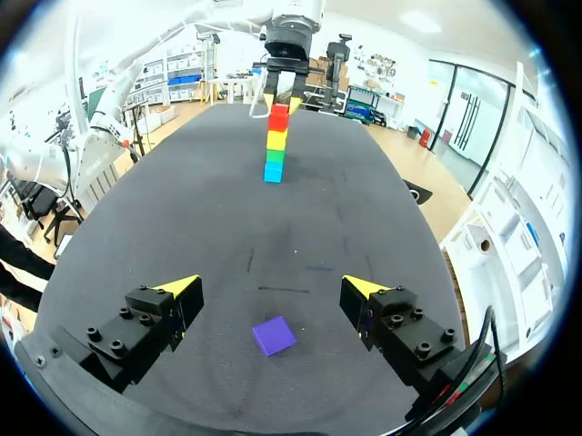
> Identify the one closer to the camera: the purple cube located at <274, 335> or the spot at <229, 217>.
purple cube located at <274, 335>
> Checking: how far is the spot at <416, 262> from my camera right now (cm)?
24.6
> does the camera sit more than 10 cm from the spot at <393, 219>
Yes.
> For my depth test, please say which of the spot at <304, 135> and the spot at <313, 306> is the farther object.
spot at <304, 135>
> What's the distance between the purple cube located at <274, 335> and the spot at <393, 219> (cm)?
29.3
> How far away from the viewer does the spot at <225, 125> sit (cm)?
55.2
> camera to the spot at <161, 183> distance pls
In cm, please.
32.1
